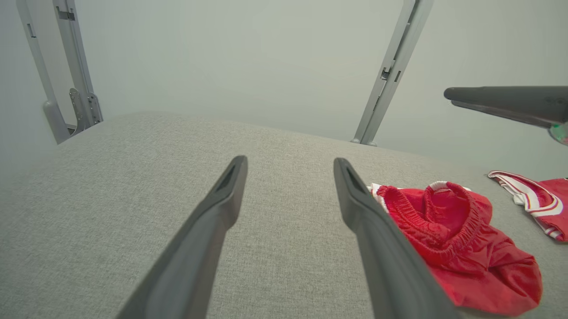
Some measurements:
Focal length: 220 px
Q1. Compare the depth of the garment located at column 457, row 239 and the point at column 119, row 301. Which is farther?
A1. garment located at column 457, row 239

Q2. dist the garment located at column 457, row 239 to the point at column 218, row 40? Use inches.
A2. 27.2

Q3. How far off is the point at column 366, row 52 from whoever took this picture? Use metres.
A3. 0.626

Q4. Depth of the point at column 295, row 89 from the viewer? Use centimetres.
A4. 69.0

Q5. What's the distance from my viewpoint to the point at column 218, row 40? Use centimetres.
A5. 62.5

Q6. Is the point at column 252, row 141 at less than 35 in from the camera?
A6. yep

